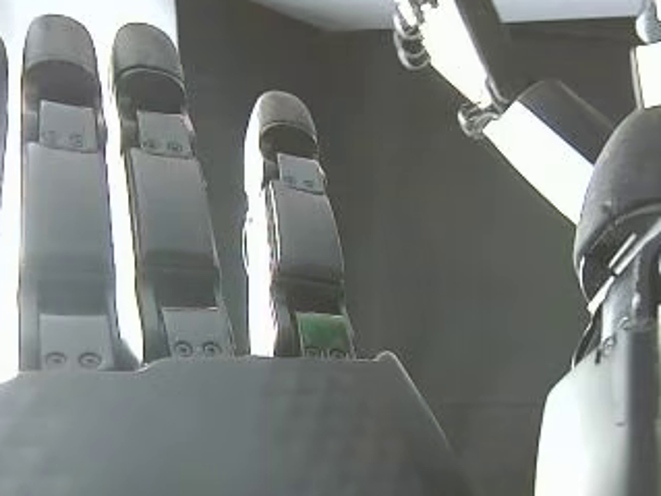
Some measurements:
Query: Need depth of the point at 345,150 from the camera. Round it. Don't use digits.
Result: one hundred five centimetres
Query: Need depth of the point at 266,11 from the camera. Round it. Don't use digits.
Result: ninety centimetres
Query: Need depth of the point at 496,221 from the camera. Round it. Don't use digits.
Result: ninety-nine centimetres
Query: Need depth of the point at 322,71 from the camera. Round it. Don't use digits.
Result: one hundred four centimetres
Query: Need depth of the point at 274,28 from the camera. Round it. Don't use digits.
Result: ninety-two centimetres
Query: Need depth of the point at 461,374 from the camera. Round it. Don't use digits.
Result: one hundred three centimetres
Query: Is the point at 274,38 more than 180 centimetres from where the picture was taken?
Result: no
